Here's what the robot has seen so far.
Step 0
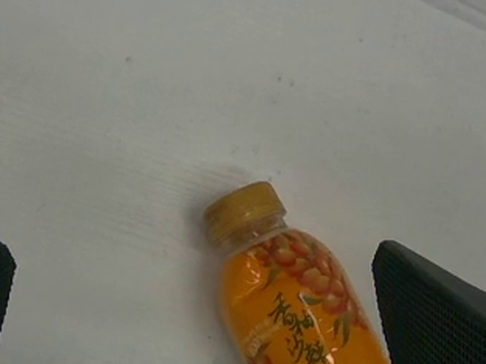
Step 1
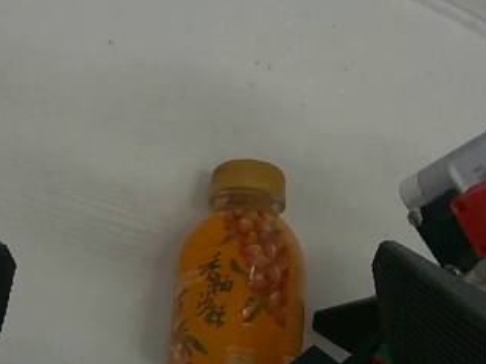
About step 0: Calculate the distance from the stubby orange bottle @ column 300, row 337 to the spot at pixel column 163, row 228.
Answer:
0.094 m.
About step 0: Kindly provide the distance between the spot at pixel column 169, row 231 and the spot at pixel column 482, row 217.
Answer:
0.197 m.
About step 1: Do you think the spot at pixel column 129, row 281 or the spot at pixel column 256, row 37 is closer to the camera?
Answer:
The spot at pixel column 129, row 281.
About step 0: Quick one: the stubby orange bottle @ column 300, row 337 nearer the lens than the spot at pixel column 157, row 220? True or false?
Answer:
True.
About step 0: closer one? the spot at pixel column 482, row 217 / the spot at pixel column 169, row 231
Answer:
The spot at pixel column 169, row 231.
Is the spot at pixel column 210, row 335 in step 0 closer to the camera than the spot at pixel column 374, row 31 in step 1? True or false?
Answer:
True.
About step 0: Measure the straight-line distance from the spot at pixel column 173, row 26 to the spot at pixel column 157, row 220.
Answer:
0.107 m.
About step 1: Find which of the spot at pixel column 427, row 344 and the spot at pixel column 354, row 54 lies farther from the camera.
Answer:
The spot at pixel column 354, row 54.
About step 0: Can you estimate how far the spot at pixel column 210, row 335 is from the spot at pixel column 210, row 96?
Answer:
0.129 m.
